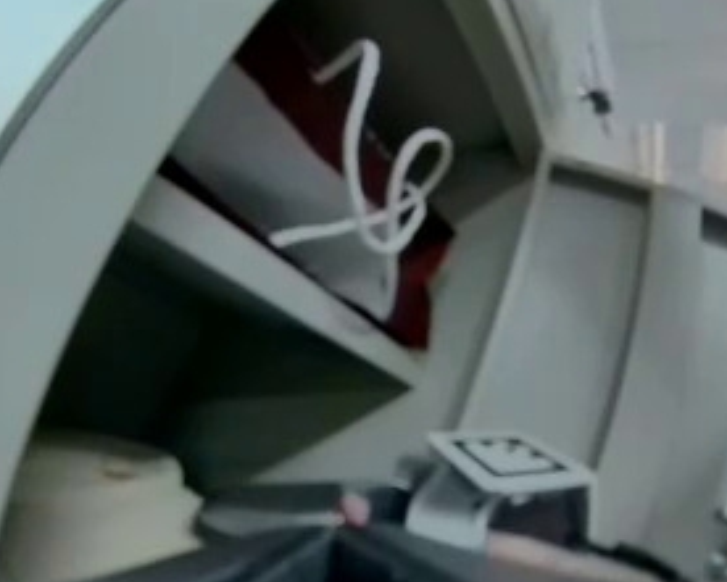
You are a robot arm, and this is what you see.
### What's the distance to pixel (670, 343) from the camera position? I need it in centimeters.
about 24.9 centimeters

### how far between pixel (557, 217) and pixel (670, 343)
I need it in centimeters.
about 13.2 centimeters

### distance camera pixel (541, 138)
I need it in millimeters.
about 319 millimeters

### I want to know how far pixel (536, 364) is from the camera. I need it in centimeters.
about 27.7 centimeters

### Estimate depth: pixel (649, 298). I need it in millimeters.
about 266 millimeters

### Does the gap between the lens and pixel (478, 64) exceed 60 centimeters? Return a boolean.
false

